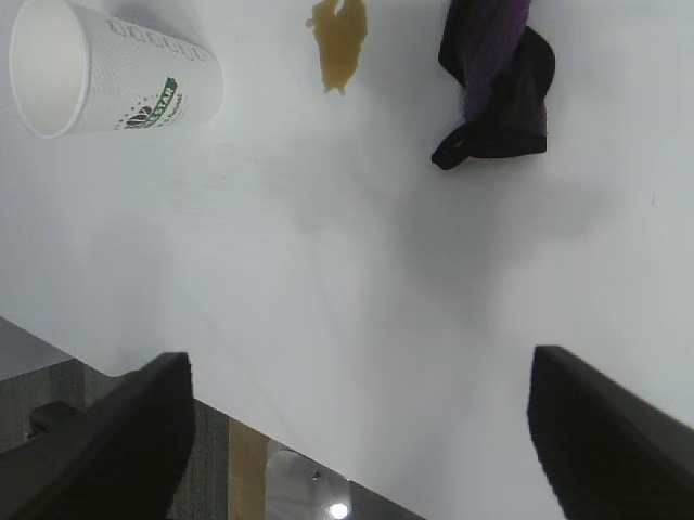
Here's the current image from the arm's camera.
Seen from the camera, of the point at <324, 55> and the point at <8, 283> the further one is the point at <8, 283>.
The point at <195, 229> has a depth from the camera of 44 cm.
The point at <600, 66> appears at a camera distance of 27 cm.
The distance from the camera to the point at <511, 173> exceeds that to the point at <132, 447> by 21 cm.
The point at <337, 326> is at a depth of 37 cm.
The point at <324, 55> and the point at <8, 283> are 46 cm apart.
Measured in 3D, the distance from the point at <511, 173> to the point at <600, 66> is 7 cm.
